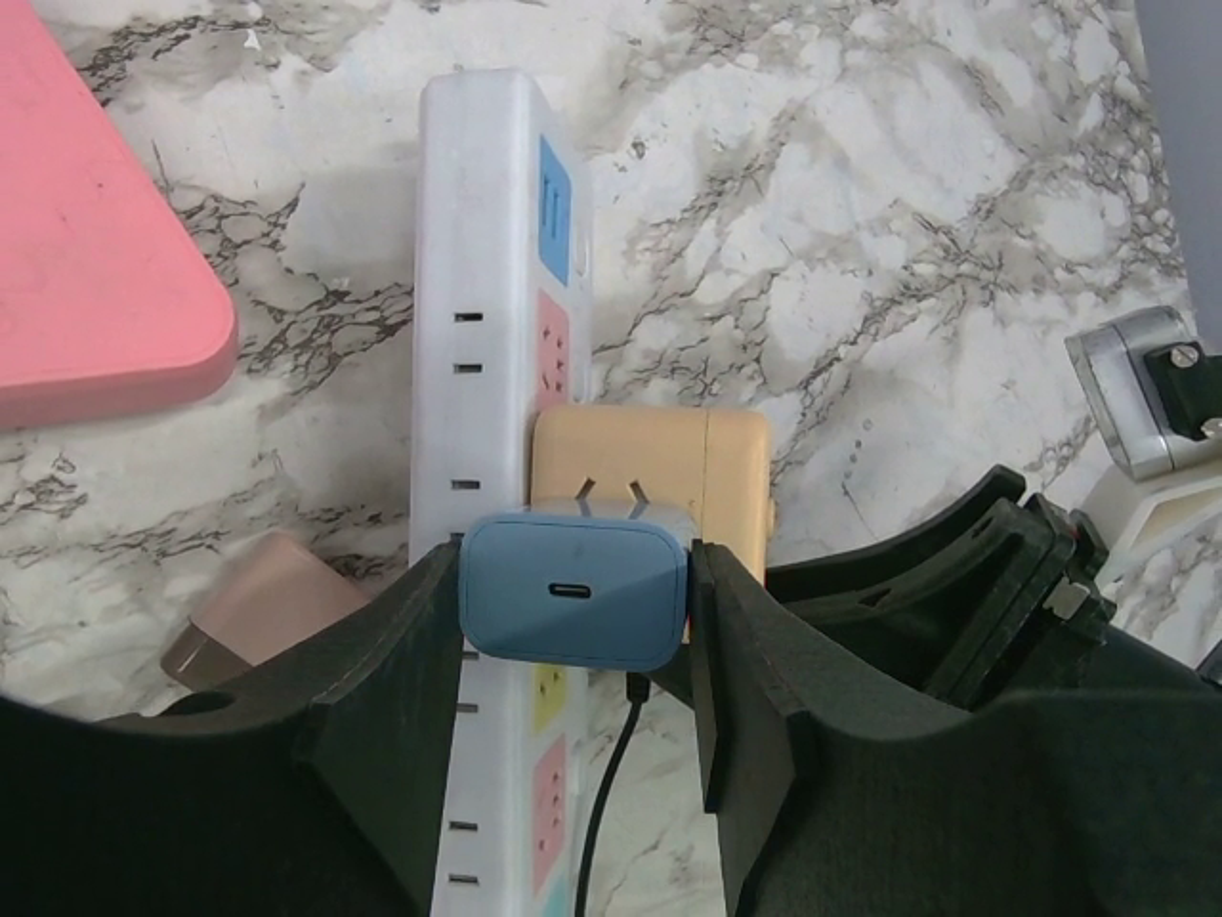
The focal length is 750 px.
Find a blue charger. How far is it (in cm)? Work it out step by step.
Location: (566, 591)
Opposite edges: (568, 664), (576, 515)
Size in the image = √((576 - 568)² + (664 - 515)²) = 149 px
Actual size ≈ 2.8 cm
Depth = focal length × actual size / size in the image = 750 × 2.8 / 149 = 14.1 cm
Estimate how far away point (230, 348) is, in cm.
18.1
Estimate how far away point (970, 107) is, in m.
0.414
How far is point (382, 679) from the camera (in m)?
0.089
